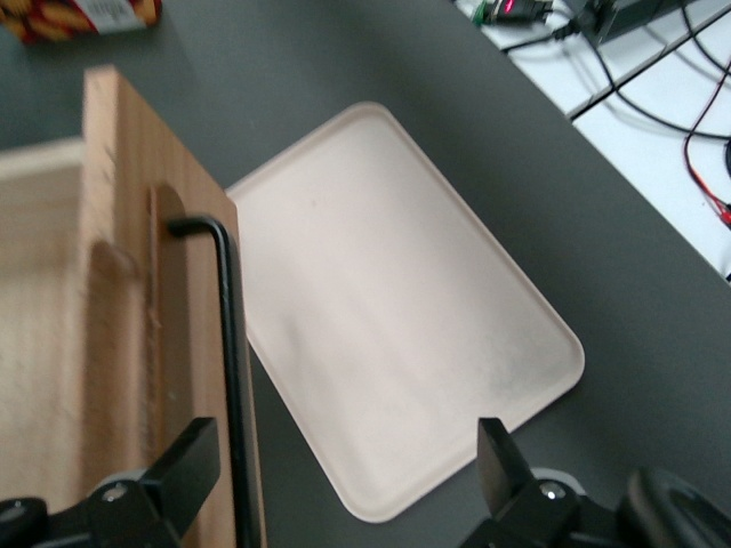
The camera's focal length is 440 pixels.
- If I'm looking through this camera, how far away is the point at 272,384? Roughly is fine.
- 46 cm.
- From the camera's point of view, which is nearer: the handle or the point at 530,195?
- The handle.
